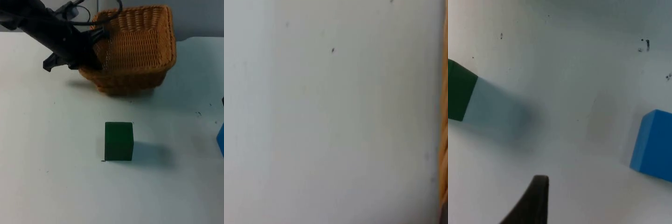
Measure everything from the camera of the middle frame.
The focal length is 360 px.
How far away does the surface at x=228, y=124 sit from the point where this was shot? About 12.5 centimeters from the camera.
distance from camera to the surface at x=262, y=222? Around 13.0 centimeters.
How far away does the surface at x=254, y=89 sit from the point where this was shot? I'd estimate 13.0 centimeters.
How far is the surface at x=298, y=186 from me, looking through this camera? 13.5 centimeters, roughly.
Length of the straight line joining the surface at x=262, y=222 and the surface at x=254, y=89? Around 4.8 centimeters.
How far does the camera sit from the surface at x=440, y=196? 11.5 centimeters.
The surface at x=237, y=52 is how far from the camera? Approximately 12.8 centimeters.
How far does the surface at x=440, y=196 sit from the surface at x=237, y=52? About 8.4 centimeters, straight-line.
